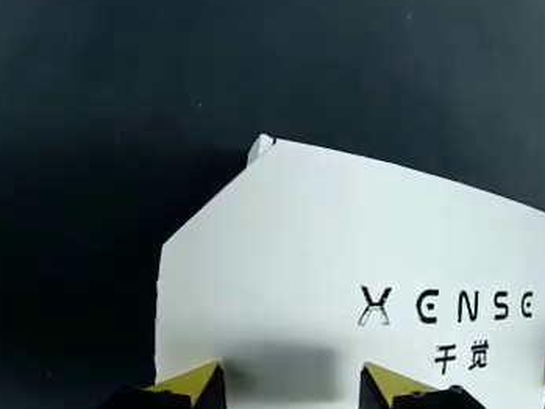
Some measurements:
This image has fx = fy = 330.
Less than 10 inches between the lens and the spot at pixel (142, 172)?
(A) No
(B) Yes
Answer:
B
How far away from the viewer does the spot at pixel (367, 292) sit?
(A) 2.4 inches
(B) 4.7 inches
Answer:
B
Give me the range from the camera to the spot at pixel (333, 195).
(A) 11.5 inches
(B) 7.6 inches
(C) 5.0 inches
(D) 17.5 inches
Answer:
C
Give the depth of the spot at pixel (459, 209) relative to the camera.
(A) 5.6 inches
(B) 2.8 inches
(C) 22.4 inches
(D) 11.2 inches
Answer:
A
